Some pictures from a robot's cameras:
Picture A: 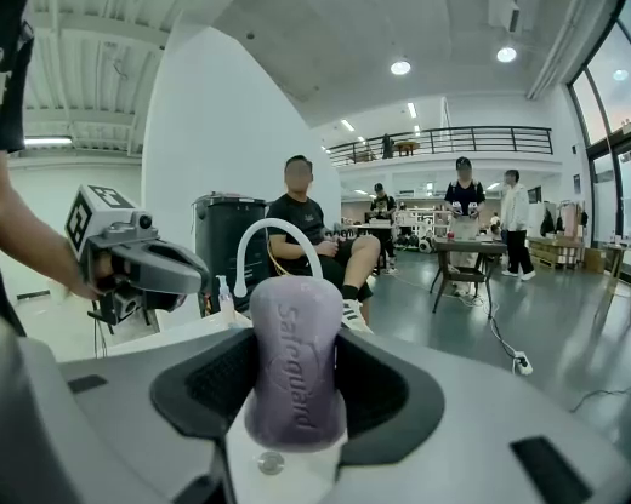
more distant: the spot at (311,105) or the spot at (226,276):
spot at (311,105)
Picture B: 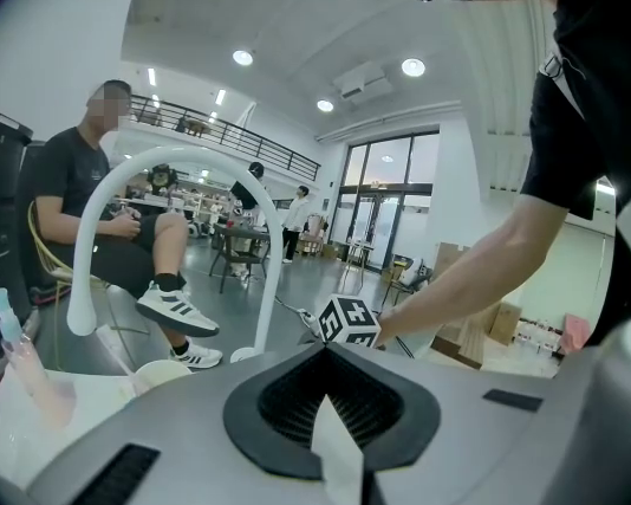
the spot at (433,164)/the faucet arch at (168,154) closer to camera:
faucet arch at (168,154)
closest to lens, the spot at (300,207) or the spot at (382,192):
spot at (300,207)
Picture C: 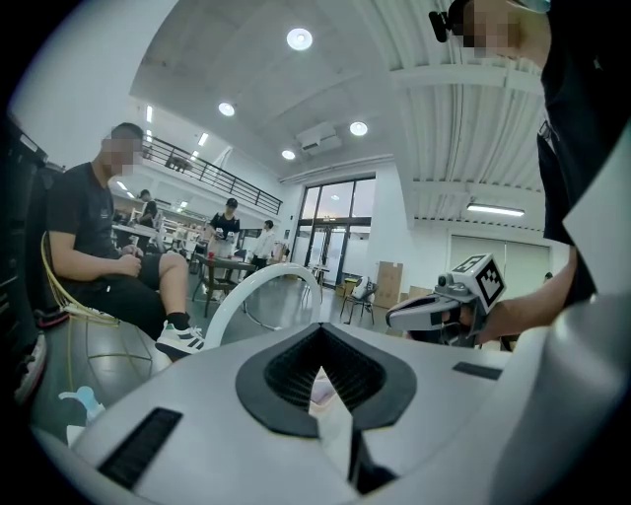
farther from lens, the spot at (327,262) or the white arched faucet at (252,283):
spot at (327,262)
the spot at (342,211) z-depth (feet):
19
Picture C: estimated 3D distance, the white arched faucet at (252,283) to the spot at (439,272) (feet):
15
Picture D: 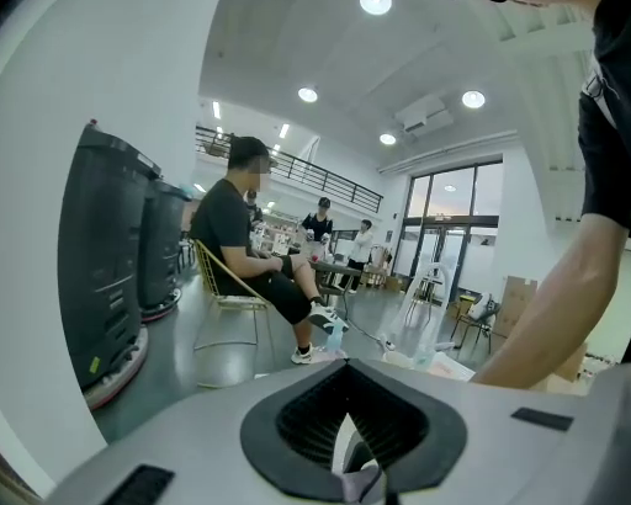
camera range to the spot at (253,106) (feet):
17
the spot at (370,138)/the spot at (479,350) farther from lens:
spot at (370,138)
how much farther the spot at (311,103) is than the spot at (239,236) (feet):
14
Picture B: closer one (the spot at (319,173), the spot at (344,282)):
spot at (344,282)
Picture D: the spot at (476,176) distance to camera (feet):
13
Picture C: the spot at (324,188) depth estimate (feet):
21
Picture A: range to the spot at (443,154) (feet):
14
